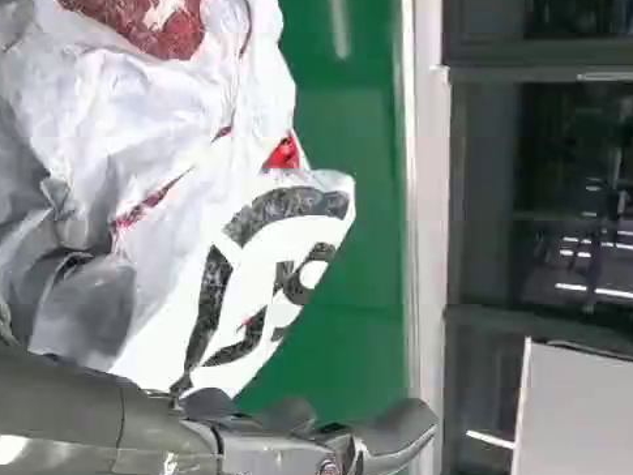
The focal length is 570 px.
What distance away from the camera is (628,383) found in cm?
252.6

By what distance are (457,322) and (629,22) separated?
60.50 inches

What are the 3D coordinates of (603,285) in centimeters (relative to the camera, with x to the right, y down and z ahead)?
(132.6, 22.3, 264.6)

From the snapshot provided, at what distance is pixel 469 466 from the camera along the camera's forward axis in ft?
10.216

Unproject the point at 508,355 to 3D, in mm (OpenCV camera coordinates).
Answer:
(972, 602, 2876)

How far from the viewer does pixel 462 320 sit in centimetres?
293.8

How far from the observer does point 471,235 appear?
2.838 meters

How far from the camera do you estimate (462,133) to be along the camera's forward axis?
2.766m

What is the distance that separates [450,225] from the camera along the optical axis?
2861mm

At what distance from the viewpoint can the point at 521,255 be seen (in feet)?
9.127

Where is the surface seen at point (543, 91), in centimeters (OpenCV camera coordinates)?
(99.7, -63.8, 255.1)

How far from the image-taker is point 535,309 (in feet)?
9.183

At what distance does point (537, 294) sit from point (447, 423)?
89.9 cm

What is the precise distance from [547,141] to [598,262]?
23.88 inches

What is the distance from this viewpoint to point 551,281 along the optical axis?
2749mm

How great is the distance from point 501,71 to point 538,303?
3.687 feet

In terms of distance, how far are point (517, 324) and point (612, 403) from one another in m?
0.539
